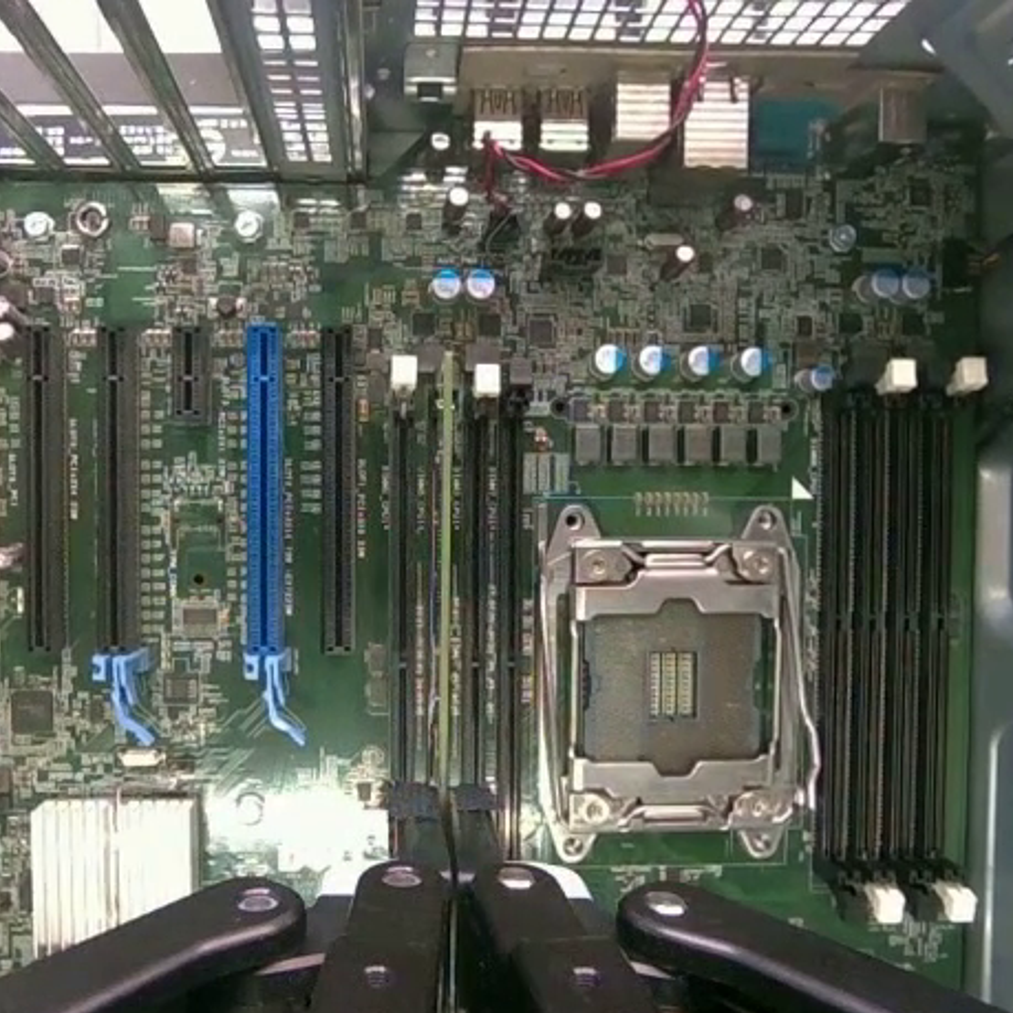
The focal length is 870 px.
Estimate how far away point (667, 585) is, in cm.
24.6
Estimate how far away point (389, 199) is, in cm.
24.8
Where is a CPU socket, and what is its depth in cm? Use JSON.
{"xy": [674, 705], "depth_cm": 25.1}
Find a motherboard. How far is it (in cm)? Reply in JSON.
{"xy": [290, 506], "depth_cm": 24.9}
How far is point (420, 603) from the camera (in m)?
0.25
